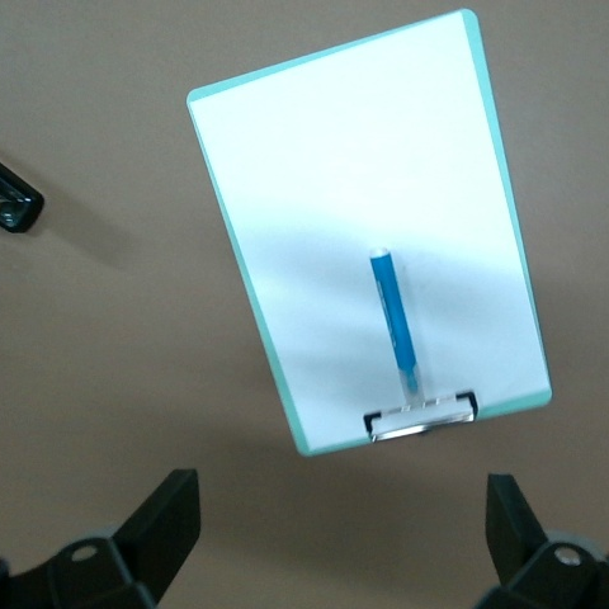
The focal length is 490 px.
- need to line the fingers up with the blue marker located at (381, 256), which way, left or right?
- Pretty sure it's right.
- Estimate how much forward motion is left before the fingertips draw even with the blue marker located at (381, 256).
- Roughly 223 millimetres ahead of the tips.
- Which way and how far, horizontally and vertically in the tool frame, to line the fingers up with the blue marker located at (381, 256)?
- Move the gripper 14 millimetres to the right and 73 millimetres up.
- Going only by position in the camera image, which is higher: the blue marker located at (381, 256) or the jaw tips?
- In the camera image, the blue marker located at (381, 256) appears higher than the jaw tips.
